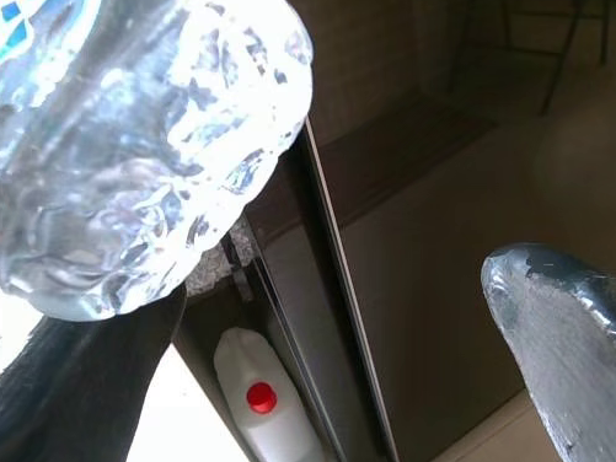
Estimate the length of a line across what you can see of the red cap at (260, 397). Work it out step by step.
Real size ≈ 4.2 cm
Edges: (250, 387), (272, 409)
Size in pixels = √((272 − 250)² + (409 − 387)²) = 31 px
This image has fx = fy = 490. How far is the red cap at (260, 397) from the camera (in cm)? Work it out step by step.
Depth = focal length × real size / size in pixels = 490 × 4.2 / 31 = 66.4 cm
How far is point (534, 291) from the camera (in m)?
0.084
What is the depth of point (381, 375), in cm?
55.7
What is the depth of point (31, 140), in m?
0.068
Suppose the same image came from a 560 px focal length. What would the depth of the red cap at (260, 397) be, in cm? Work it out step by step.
Depth = focal length × real size / size in pixels = 560 × 4.2 / 31 = 75.9 cm
